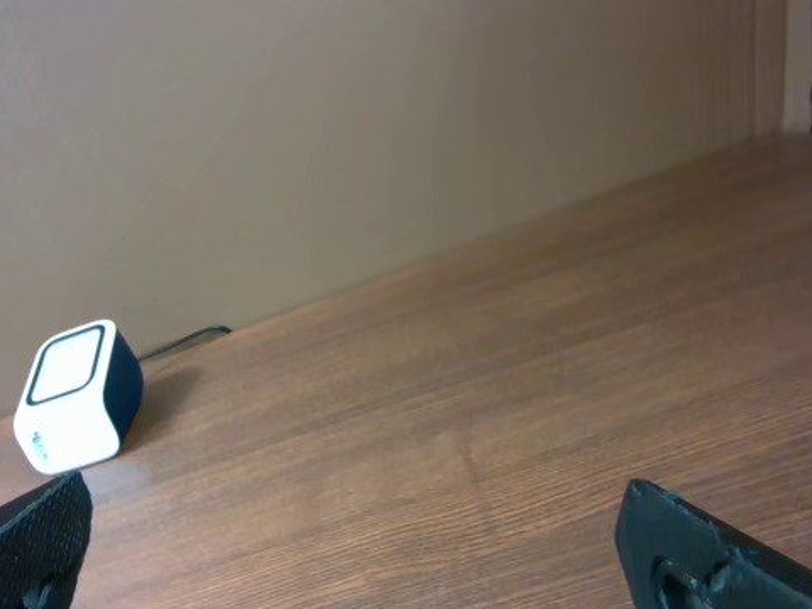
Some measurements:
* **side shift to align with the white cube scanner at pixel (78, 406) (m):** left 0.238
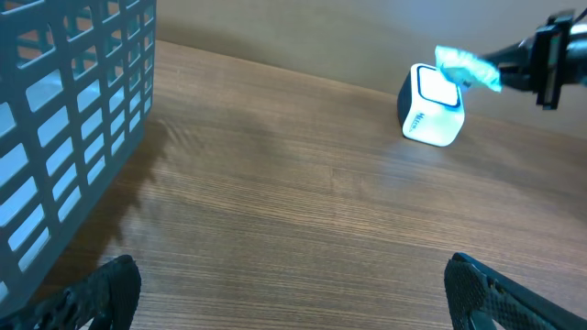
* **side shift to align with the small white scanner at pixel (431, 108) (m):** right 0.211
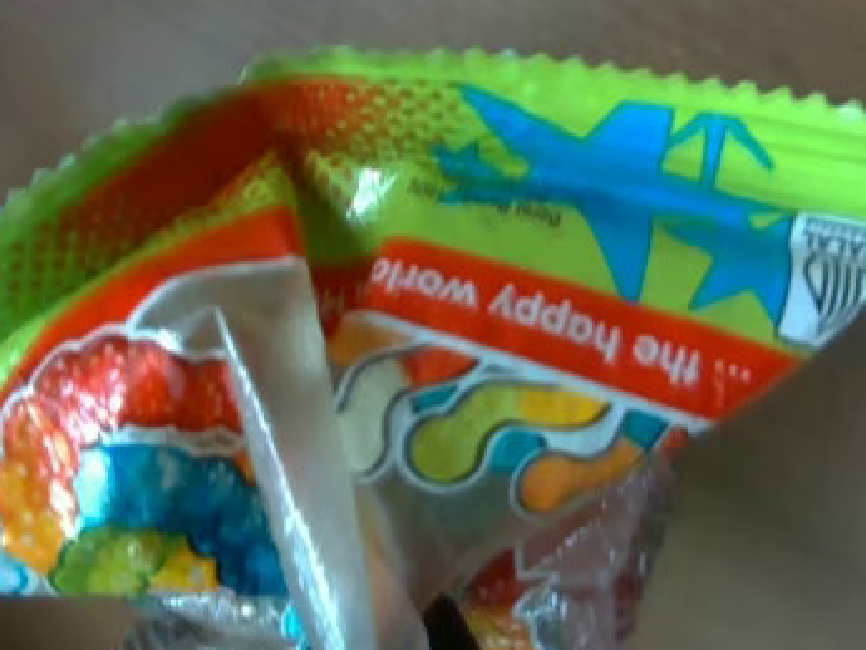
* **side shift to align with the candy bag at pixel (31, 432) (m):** left 0.041
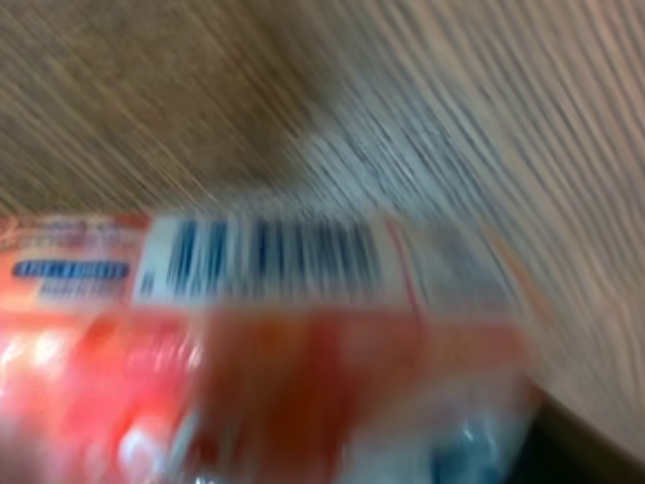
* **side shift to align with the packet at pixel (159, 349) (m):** left 0.010
